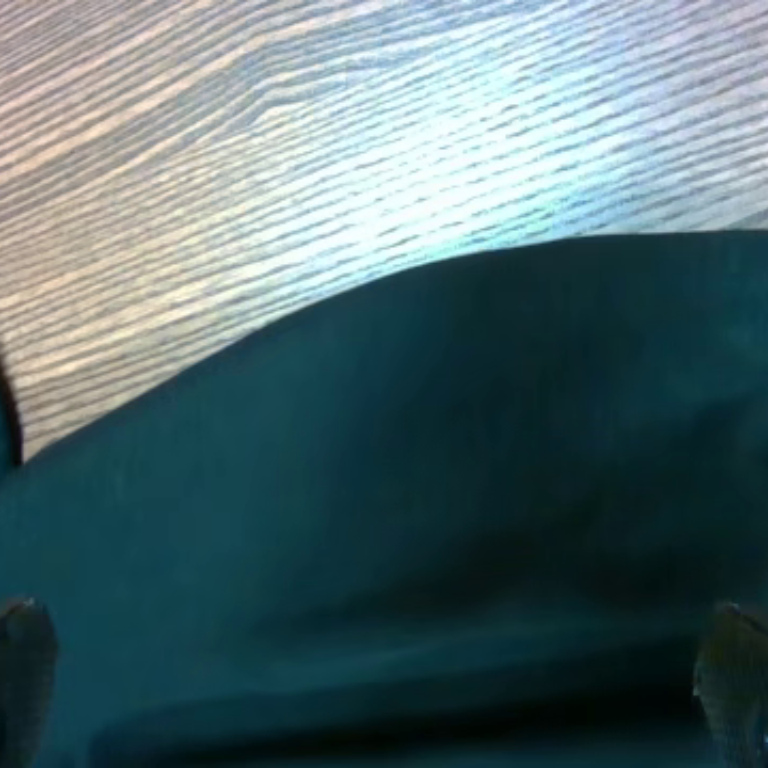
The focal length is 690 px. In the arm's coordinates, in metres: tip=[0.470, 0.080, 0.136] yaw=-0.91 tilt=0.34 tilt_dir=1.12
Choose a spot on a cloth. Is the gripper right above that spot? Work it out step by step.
Cloth: pixel (378, 553)
Spot straight below the gripper: (440, 442)
Error right in the image ~ -0.020 m
Error up in the image ~ -0.039 m
Image right, in the arm's axes = (cos(yaw), sin(yaw)) = (cos(-0.91), sin(-0.91)) = (0.614, -0.790)
Image up, in the arm's axes = (-sin(yaw), cos(yaw)) = (0.790, 0.614)
Move = error right * image right + error up * image up = -0.020 * (0.614, -0.790) + (-0.039) * (0.790, 0.614) = (-0.043, -0.008) m
Target = tip + move = (0.470, 0.080) + (-0.043, -0.008) = (0.427, 0.072) m
Length of the move = sqrt((-0.043)**2 + (-0.008)**2) = 0.044 m
Lined up (within 0.02 m)? 0.044 >= 0.02, so no
